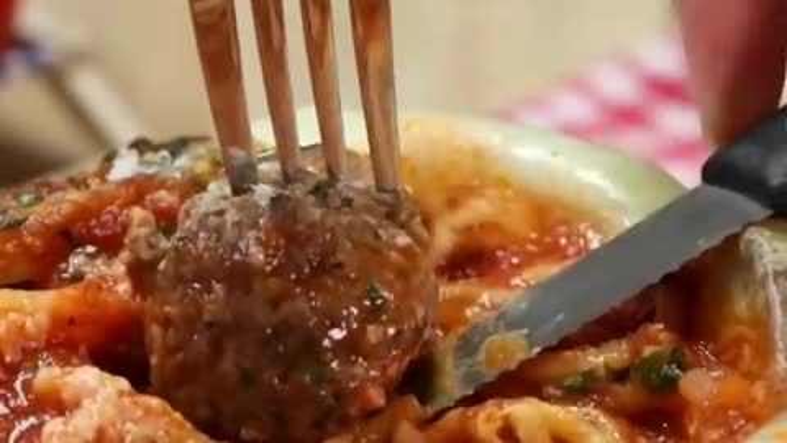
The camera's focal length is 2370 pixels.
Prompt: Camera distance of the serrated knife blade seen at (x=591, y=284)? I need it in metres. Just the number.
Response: 0.389

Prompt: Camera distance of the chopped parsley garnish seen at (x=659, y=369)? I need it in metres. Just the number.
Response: 0.394

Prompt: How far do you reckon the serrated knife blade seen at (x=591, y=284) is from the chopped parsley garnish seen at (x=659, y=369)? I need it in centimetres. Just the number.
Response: 1.9

